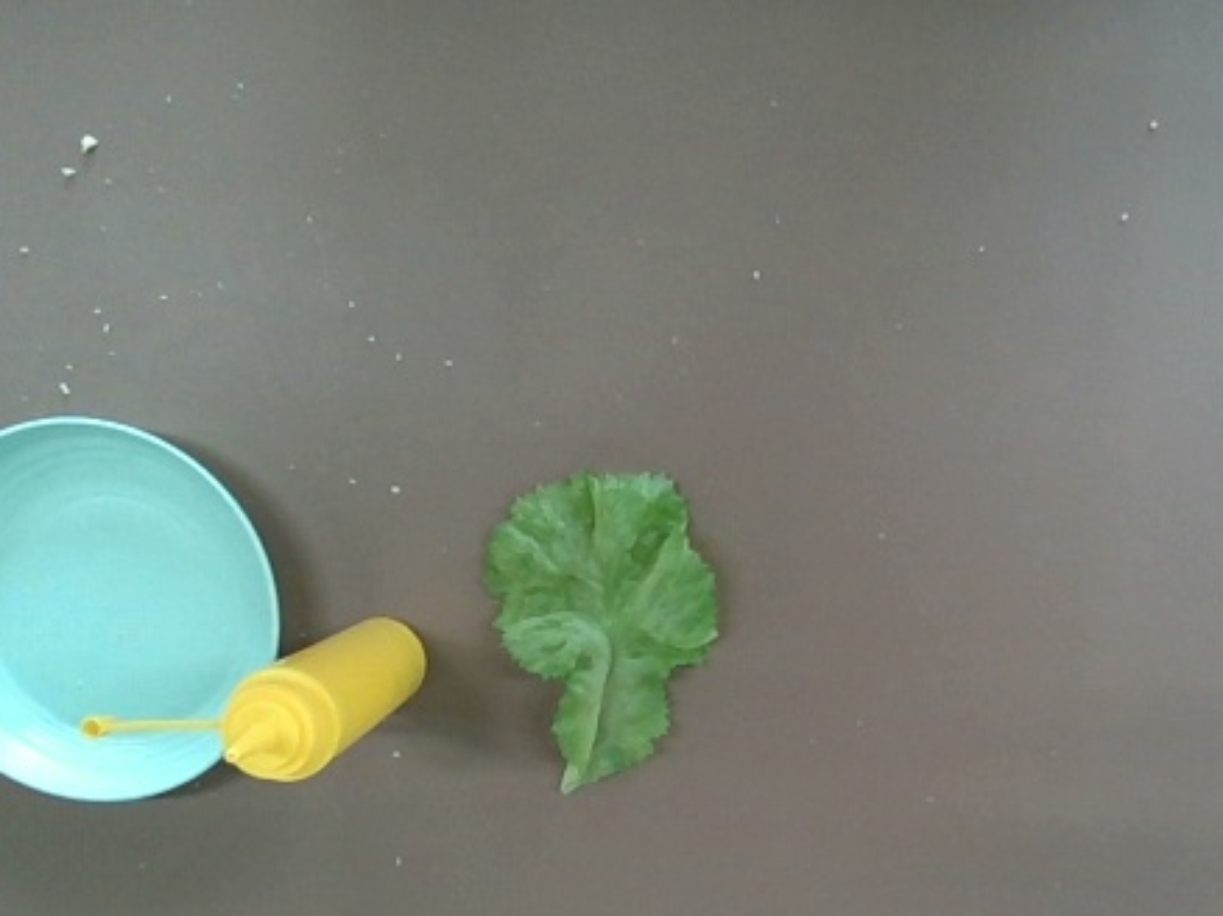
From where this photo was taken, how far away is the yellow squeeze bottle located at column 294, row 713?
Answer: ~42.7 cm
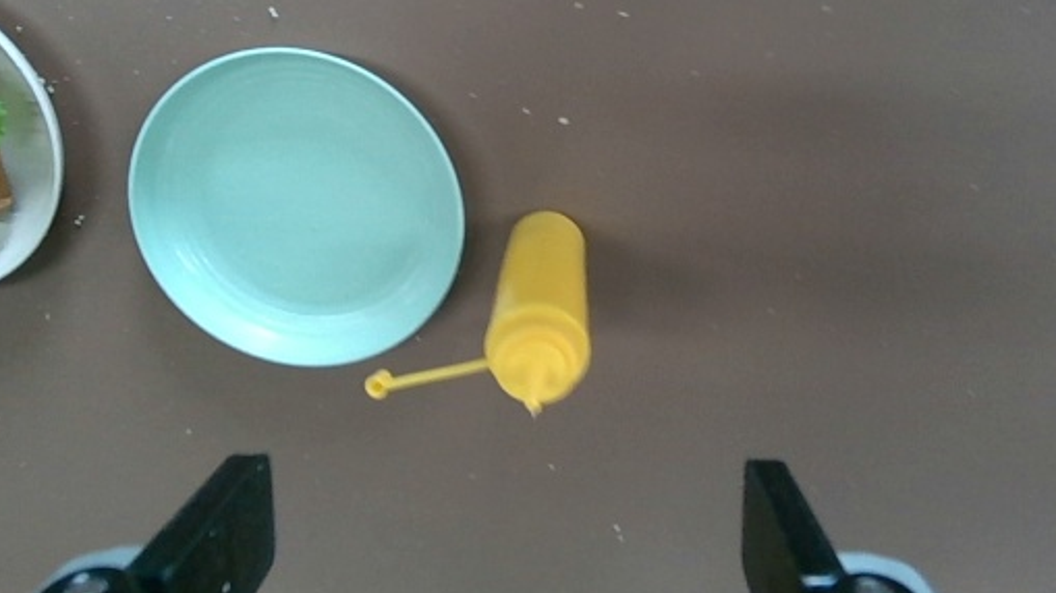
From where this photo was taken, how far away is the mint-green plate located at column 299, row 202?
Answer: ~49.3 cm
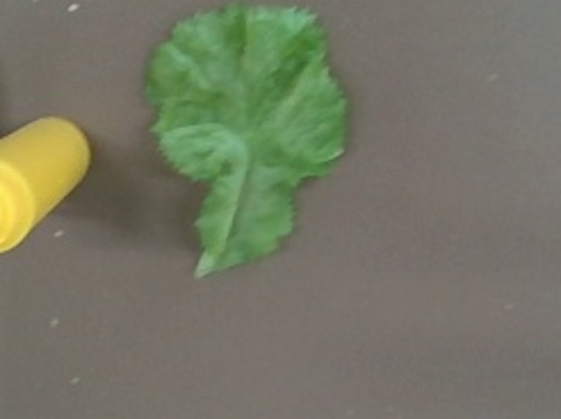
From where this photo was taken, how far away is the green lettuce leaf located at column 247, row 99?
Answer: ~52.6 cm
